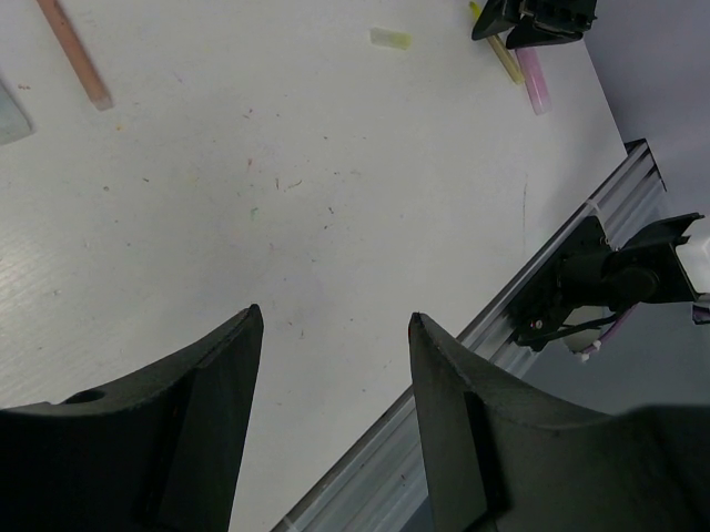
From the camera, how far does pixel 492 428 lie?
6.1 cm

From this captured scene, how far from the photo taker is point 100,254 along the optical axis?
0.290 meters

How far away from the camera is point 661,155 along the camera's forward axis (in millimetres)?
639

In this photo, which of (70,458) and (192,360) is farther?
(192,360)

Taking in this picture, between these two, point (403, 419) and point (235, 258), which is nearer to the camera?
point (235, 258)

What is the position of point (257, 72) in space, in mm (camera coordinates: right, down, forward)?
(-77, -159, 349)

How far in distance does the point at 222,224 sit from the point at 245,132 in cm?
7.6

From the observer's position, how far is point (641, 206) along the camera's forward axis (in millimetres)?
634

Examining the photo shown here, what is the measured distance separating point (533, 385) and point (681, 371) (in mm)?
360

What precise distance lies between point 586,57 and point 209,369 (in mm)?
668

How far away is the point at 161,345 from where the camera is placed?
1.010ft

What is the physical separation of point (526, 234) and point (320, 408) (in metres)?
0.311

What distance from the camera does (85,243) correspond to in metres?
0.286

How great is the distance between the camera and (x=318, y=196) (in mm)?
373

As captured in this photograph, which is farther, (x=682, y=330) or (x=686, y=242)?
(x=682, y=330)

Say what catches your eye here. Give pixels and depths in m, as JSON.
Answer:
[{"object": "small yellow pen cap", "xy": [391, 39], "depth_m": 0.416}]

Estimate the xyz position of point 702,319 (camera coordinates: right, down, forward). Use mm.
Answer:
(572, 83, 703)

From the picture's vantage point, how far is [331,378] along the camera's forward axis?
37.4cm
